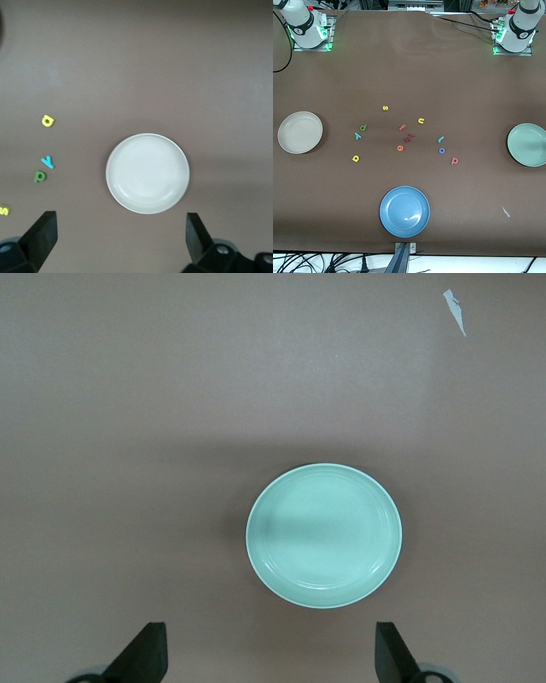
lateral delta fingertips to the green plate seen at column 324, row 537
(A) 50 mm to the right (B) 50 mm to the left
(A)
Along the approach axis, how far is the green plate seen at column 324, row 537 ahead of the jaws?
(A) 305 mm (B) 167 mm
(A)
